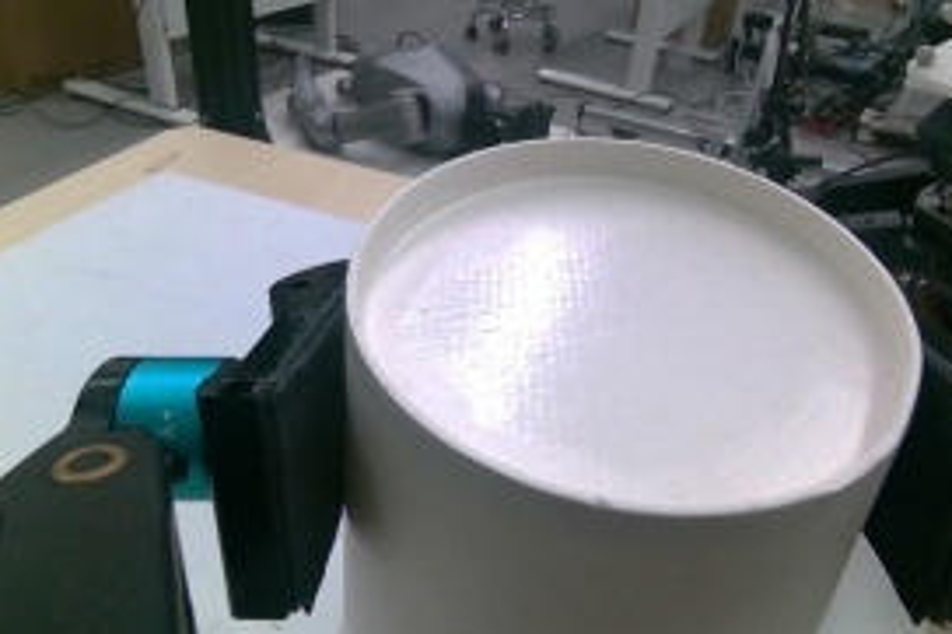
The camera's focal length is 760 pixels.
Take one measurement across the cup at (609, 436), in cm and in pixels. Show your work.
Physical size ≈ 5.4 cm
Edge pixels: (350, 429), (896, 444)
Size in pixels = sqrt((896 - 350)^2 + (444 - 429)^2) = 546 px
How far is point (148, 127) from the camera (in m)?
2.062
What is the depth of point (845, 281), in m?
0.092
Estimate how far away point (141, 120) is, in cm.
210.5
